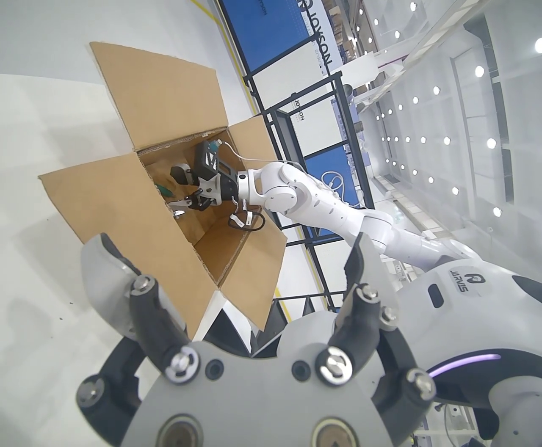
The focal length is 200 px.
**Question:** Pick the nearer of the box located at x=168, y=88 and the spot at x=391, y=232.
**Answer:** The box located at x=168, y=88 is the nearer one.

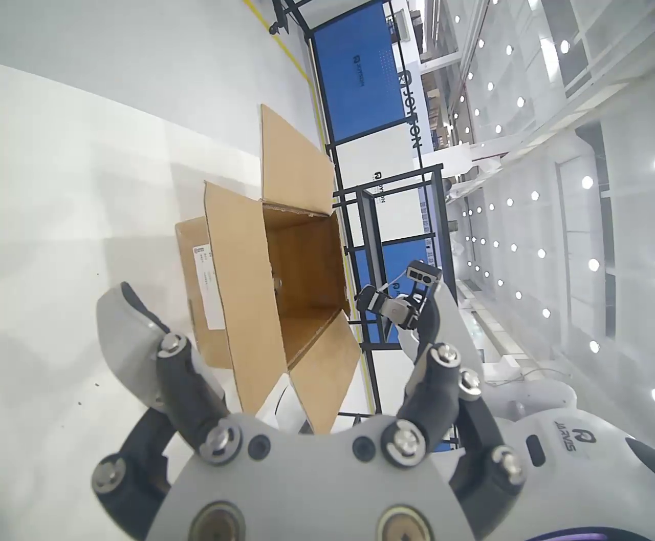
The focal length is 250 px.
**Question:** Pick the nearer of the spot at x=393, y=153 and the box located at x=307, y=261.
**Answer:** The box located at x=307, y=261 is the nearer one.

